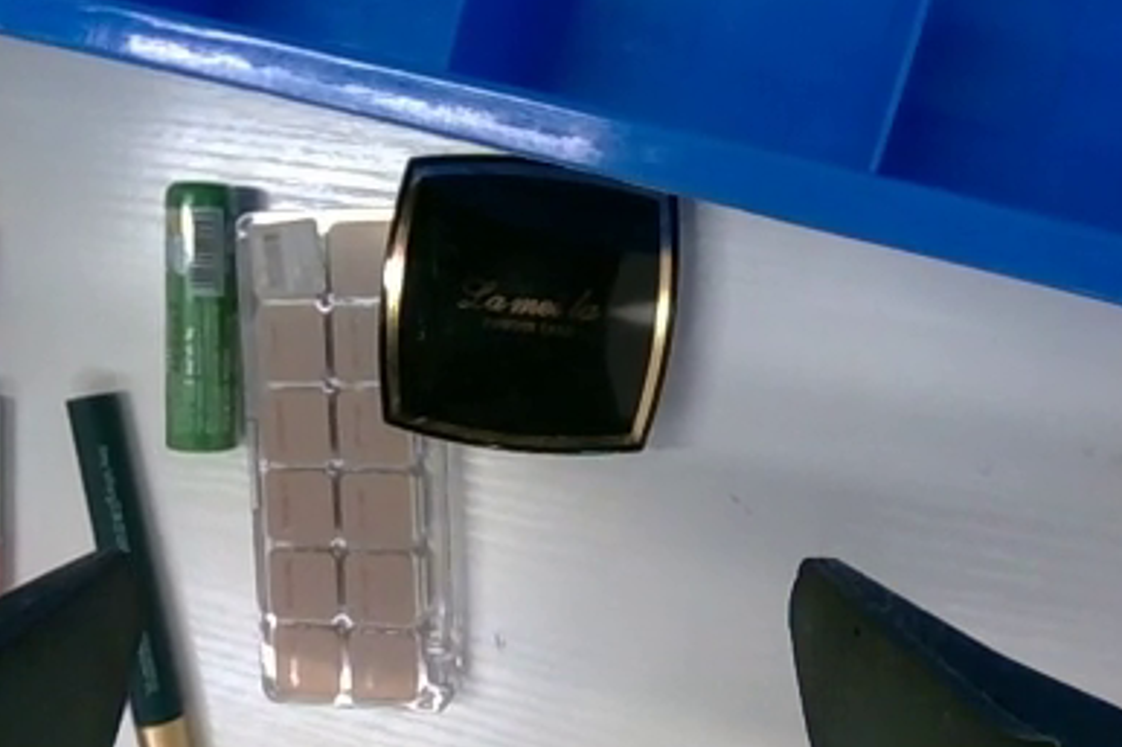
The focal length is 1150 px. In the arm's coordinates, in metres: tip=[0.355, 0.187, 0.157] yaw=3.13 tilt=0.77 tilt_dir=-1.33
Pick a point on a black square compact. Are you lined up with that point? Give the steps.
Black square compact: pixel (527, 268)
Where the gripper would land, going straight down: (608, 451)
Offset right in the image ≈ -0.017 m
Offset up in the image ≈ 0.043 m
Image right, in the arm's axes = (cos(yaw), sin(yaw)) = (cos(3.13), sin(3.13)) = (-1.000, 0.012)
Image up, in the arm's axes = (-sin(yaw), cos(yaw)) = (-0.012, -1.000)
Move = offset right * image right + offset up * image up = -0.017 * (-1.000, 0.012) + 0.043 * (-0.012, -1.000) = (0.016, -0.043) m
New position = tip + move = (0.355, 0.187) + (0.016, -0.043) = (0.371, 0.144) m
Length of the move = sqrt(0.016^2 + (-0.043)^2) = 0.046 m
Lined up (within 0.02 m)? 0.046 >= 0.02, so no
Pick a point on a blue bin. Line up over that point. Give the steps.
Blue bin: pixel (1044, 13)
Where the gripper would land, going straight down: (608, 451)
Offset right in the image ≈ 0.093 m
Offset up in the image ≈ 0.097 m
Image right, in the arm's axes = (cos(yaw), sin(yaw)) = (cos(3.13), sin(3.13)) = (-1.000, 0.012)
Image up, in the arm's axes = (-sin(yaw), cos(yaw)) = (-0.012, -1.000)
Move = offset right * image right + offset up * image up = 0.093 * (-1.000, 0.012) + 0.097 * (-0.012, -1.000) = (-0.094, -0.096) m
New position = tip + move = (0.355, 0.187) + (-0.094, -0.096) = (0.261, 0.091) m
Length of the move = sqrt((-0.094)^2 + (-0.096)^2) = 0.134 m
Already lined up (within 0.02 m)? 0.134 >= 0.02, so no
